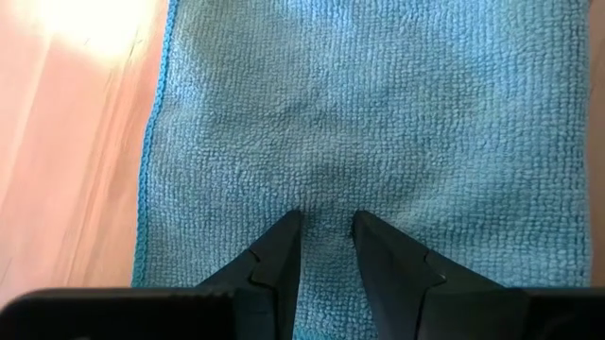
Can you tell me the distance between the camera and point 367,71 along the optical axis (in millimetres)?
111

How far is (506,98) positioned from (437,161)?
0.030 metres

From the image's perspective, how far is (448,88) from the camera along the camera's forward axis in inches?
4.16

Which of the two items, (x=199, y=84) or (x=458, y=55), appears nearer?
(x=458, y=55)

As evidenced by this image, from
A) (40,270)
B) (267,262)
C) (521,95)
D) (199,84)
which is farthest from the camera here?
(40,270)

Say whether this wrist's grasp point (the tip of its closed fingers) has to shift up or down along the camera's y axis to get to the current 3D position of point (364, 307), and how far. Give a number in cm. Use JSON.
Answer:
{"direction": "down", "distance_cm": 2.8}

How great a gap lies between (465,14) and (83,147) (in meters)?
0.171

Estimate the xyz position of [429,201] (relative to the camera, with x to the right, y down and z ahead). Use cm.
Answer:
(4.2, 1.0, 10.4)

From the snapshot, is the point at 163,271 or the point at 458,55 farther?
the point at 163,271

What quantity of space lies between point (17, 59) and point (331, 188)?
0.583 ft

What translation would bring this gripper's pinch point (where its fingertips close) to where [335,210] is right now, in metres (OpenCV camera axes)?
(0.001, -0.006, 0.002)

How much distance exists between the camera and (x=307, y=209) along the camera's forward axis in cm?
11.3

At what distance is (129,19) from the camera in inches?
5.52

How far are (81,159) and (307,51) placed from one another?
11.8cm

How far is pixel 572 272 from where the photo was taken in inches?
3.64

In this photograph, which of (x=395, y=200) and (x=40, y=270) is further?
(x=40, y=270)

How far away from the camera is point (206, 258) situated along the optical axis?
0.123 metres

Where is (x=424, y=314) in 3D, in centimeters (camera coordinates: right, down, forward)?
(2.3, 2.7, 5.9)

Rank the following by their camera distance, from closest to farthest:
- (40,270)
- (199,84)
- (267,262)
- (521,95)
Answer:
(267,262) → (521,95) → (199,84) → (40,270)

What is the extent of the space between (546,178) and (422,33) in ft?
0.207

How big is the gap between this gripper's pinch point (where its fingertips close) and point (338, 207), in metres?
0.007

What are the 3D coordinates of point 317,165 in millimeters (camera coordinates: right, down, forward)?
(4, -3, 113)

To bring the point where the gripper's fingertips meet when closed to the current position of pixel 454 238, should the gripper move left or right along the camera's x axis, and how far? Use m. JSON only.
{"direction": "right", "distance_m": 0.039}

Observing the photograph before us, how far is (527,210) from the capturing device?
9.6 cm

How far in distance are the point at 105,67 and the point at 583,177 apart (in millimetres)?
193

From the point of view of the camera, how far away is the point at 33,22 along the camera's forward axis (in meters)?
0.156

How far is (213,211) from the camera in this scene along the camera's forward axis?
0.122m
